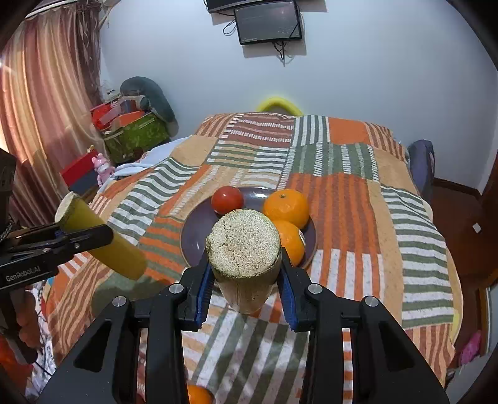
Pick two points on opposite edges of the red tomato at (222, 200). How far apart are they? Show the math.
Actual size ≈ 5.0 cm
Opposite edges: (211, 205), (241, 193)
Size in the image = sqrt((241 - 211)^2 + (205 - 193)^2) = 32 px
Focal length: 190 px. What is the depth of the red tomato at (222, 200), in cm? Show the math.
Depth = focal length * actual size / size in the image = 190 * 5.0 / 32 = 29.7 cm
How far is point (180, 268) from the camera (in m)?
0.251
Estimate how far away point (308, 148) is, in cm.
44.1
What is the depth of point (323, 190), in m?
0.329
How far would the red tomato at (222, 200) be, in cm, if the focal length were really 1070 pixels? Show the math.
Depth = focal length * actual size / size in the image = 1070 * 5.0 / 32 = 167.2 cm
